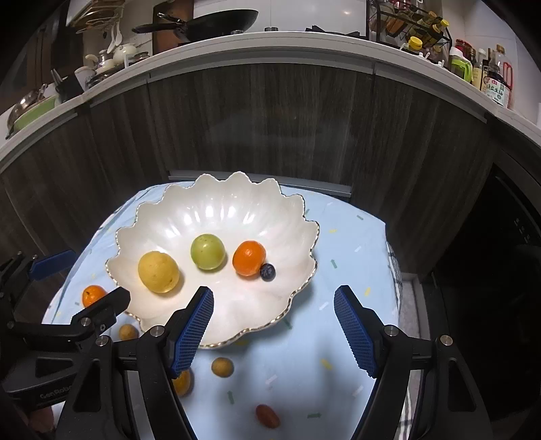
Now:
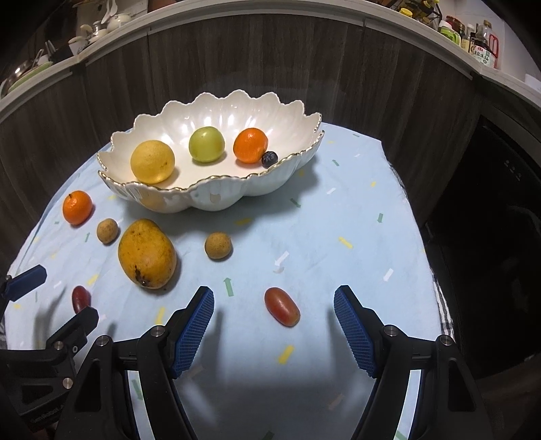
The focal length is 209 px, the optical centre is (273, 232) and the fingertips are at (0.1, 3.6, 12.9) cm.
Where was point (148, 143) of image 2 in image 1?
[152, 257]
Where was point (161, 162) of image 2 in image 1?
[166, 281]
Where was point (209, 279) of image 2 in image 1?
[215, 390]
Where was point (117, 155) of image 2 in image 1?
[124, 257]
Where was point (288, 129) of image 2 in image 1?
[286, 232]
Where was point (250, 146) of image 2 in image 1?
[248, 263]
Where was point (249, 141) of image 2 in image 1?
[247, 259]
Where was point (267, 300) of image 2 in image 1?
[257, 412]
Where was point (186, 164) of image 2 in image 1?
[189, 268]
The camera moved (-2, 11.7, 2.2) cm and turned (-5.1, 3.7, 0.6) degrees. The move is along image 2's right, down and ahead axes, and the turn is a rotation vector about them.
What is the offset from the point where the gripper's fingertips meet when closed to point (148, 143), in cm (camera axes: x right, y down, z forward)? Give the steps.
Match in image 1: (152, 257)
Lens distortion: too large to triangulate
Estimated depth ≈ 19.2 cm
Right of the camera ≈ -14.4 cm
Down from the camera ≈ -10.3 cm
From the fingertips = (right, down, depth) - fingertips = (-14.4, -10.3, 19.2) - (0.1, 3.6, 12.9) = (-14.5, -13.9, 6.3) cm
Would the fingertips close on that exact spot? no
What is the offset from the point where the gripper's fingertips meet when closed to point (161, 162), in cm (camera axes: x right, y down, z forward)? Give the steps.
Match in image 1: (166, 281)
Lens distortion: too large to triangulate
Estimated depth ≈ 19.7 cm
Right of the camera ≈ -12.4 cm
Down from the camera ≈ -7.7 cm
From the fingertips = (right, down, depth) - fingertips = (-12.4, -7.7, 19.7) - (0.1, 3.6, 12.9) = (-12.5, -11.3, 6.8) cm
Would the fingertips close on that exact spot? no
